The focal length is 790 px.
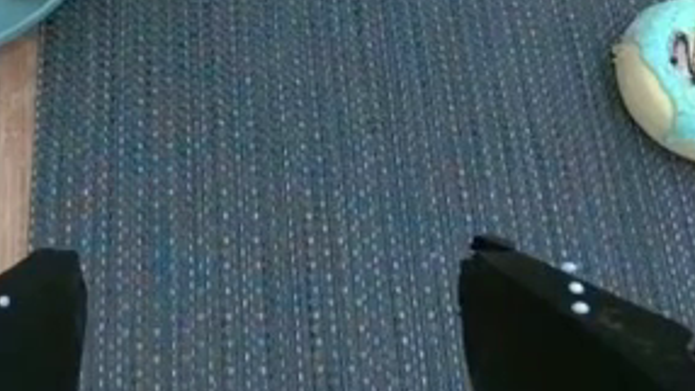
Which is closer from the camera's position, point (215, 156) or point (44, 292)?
point (44, 292)

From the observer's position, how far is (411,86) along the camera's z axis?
374 millimetres

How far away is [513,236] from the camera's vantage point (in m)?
0.365

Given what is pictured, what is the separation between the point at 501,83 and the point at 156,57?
16.3 centimetres

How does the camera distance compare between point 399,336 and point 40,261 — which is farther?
point 399,336

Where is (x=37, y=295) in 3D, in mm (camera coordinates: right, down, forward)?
(-33, 11, 81)

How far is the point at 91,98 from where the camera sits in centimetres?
32.4

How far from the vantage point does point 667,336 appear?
0.273 ft

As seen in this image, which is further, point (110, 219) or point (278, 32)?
point (278, 32)

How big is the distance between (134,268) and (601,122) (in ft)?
0.754

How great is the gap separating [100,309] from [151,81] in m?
0.102

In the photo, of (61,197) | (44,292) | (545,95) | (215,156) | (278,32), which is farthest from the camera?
(545,95)

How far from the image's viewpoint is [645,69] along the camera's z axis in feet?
1.265

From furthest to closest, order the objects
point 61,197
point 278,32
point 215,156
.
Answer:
point 278,32
point 215,156
point 61,197

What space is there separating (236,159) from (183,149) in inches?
0.92

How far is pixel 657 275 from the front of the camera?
1.249 feet

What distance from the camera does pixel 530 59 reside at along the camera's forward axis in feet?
1.304

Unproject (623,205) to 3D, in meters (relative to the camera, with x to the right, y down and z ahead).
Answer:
(0.121, 0.003, 0.387)

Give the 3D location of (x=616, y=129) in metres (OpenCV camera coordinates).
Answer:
(0.123, -0.032, 0.399)

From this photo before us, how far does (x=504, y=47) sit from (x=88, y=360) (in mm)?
242

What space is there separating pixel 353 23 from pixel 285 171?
3.30 inches

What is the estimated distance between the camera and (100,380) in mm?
292

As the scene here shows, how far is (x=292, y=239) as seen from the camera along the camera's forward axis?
333 millimetres
